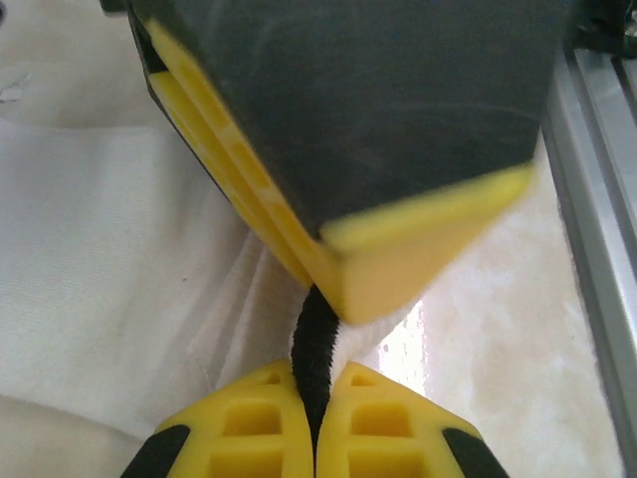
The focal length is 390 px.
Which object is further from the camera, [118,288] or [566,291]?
[566,291]

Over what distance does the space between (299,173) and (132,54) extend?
0.484 feet

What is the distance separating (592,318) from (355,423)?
120 millimetres

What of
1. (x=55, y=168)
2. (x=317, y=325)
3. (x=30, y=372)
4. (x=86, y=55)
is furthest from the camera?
(x=86, y=55)

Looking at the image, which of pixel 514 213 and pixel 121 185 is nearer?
pixel 121 185

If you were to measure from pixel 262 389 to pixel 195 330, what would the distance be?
0.05 metres

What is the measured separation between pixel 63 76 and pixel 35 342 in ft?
0.33

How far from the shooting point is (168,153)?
139 mm

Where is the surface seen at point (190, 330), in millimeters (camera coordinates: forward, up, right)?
(116, -26, -36)

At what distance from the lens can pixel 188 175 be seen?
0.449ft

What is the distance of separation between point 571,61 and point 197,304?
0.23 meters

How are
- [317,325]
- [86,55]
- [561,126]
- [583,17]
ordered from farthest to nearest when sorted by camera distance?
[583,17], [561,126], [86,55], [317,325]

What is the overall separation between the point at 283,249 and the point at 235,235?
4.7cm

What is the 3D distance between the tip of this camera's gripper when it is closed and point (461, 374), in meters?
0.06

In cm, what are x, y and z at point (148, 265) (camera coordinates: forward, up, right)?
(12.2, -0.7, -5.1)

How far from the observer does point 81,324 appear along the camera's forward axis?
0.11 m

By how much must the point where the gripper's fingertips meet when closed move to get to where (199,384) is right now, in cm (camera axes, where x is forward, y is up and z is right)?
(1.6, -0.6, -3.3)

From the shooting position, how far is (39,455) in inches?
3.81

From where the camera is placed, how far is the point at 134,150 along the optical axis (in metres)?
0.14

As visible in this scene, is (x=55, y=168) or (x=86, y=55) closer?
(x=55, y=168)

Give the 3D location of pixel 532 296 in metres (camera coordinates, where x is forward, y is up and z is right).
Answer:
(0.141, -0.020, 0.080)

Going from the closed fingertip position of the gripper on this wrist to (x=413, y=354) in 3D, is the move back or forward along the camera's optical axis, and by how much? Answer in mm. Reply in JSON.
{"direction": "forward", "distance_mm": 31}

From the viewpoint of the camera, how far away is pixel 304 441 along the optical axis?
0.06m

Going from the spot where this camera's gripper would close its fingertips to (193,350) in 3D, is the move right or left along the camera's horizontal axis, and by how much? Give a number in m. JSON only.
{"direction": "left", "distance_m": 0.035}

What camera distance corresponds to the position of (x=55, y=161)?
13.0 centimetres

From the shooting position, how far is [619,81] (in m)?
0.21

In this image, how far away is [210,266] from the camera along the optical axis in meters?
0.12
